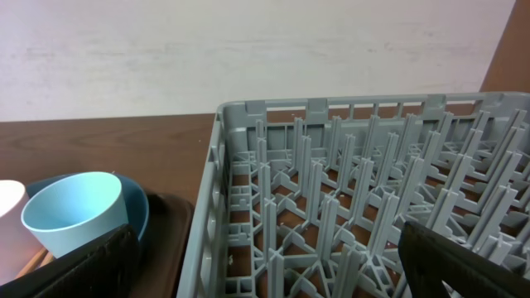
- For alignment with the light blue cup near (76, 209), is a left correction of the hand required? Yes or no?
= yes
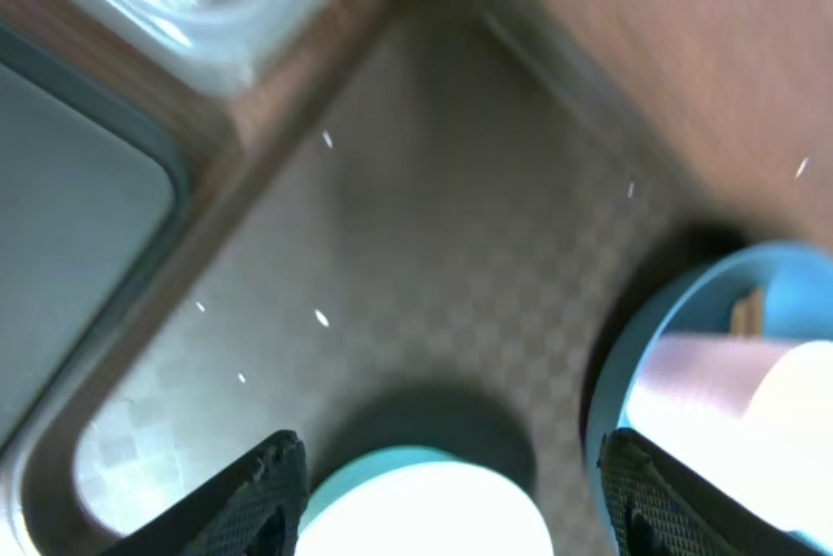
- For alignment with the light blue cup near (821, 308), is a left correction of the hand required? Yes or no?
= no
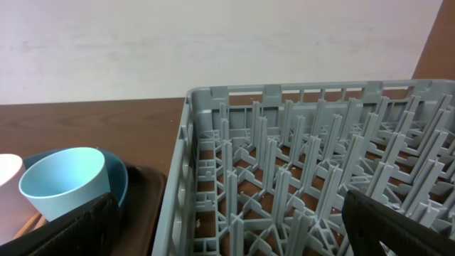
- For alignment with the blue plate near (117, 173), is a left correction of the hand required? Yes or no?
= yes
